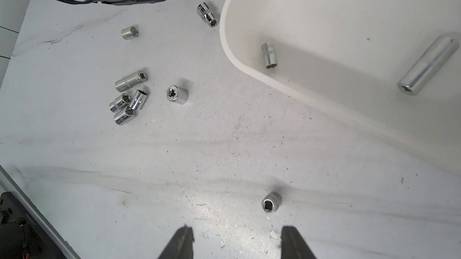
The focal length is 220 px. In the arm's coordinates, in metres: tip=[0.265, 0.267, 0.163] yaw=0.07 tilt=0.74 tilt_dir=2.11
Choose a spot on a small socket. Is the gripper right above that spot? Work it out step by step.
Small socket: pixel (203, 11)
Going straight down, the gripper lands at: (293, 190)
Error right in the image ≈ -0.101 m
Error up in the image ≈ 0.200 m
Image right, in the arm's axes = (cos(yaw), sin(yaw)) = (cos(0.07), sin(0.07)) = (0.998, 0.070)
Image up, in the arm's axes = (-sin(yaw), cos(yaw)) = (-0.070, 0.998)
Move = error right × image right + error up × image up = -0.101 × (0.998, 0.070) + 0.200 × (-0.070, 0.998) = (-0.115, 0.193) m
Target = tip + move = (0.265, 0.267) + (-0.115, 0.193) = (0.150, 0.460) m
Length of the move = √((-0.115)² + 0.193²) = 0.225 m
Lined up (within 0.02 m)? 0.225 ≥ 0.02, so no
